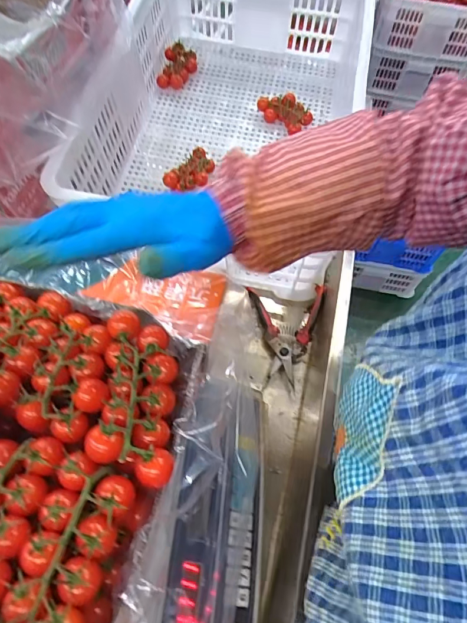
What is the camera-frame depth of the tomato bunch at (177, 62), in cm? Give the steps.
Edge pixels: (177, 41), (177, 90)
Actual size across the view ≈ 10.0 cm
Size in the image = 90 - 41 = 49 px
Focal length ≈ 390 px
Distance = focal length × actual size / size in the image = 390 × 10.0 / 49 = 79.6 cm
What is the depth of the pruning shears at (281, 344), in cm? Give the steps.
Edge pixels: (324, 285), (263, 388)
Actual size across the view ≈ 18.0 cm
Size in the image = √((324 - 263)² + (388 - 285)²) = 120 px
Distance = focal length × actual size / size in the image = 390 × 18.0 / 120 = 58.5 cm
